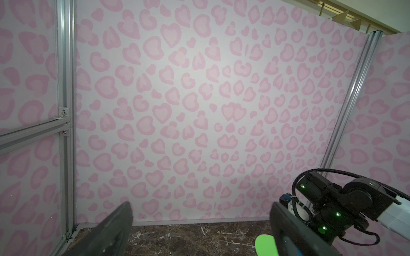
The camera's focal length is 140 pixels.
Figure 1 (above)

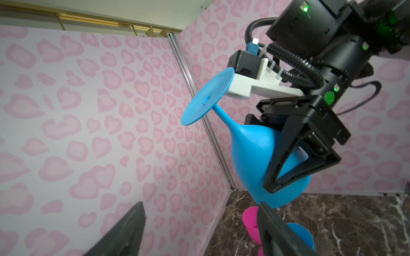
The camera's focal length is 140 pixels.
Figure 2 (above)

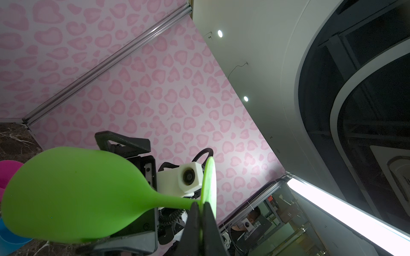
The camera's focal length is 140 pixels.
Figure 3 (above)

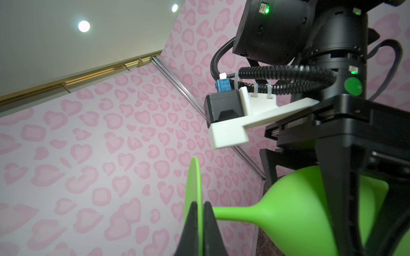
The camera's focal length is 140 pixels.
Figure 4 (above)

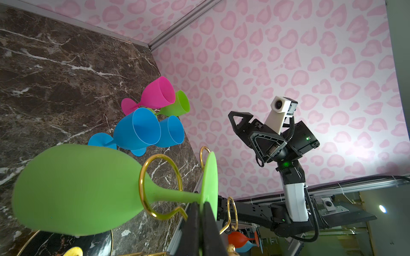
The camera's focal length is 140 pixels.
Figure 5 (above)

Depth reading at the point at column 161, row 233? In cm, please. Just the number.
47.6
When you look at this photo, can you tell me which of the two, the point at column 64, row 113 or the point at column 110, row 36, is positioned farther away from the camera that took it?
point at column 110, row 36
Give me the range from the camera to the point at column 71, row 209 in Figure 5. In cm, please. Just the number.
11.6
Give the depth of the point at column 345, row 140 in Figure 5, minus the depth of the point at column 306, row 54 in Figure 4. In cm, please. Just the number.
54.4
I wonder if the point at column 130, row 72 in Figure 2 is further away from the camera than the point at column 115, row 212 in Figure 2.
yes
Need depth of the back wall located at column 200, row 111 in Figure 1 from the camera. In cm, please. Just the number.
59.6
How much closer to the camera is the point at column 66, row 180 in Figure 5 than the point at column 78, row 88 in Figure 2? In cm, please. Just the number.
33.3
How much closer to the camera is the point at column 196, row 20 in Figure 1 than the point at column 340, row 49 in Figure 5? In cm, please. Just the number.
8.2
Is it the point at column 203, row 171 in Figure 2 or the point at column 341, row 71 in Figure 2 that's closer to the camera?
point at column 341, row 71 in Figure 2
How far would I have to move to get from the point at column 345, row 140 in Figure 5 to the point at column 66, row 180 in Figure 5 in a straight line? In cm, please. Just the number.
99.1
